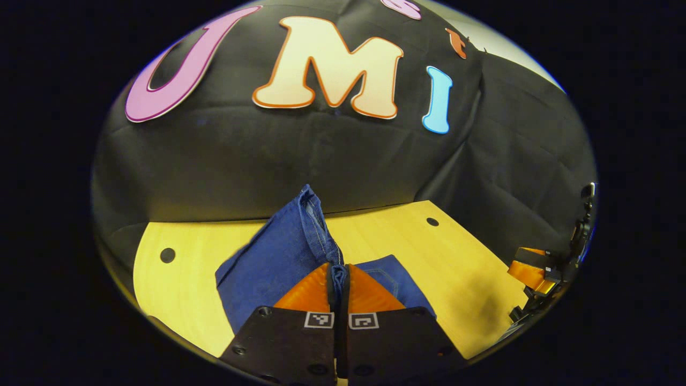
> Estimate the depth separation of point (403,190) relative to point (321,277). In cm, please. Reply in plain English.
Roughly 46.5 cm farther from the camera.
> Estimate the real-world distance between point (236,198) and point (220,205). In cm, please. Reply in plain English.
The distance is about 4.9 cm.
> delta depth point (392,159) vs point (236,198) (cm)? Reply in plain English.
12.8 cm more distance.
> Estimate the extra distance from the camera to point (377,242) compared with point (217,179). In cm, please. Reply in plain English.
14.5 cm behind.
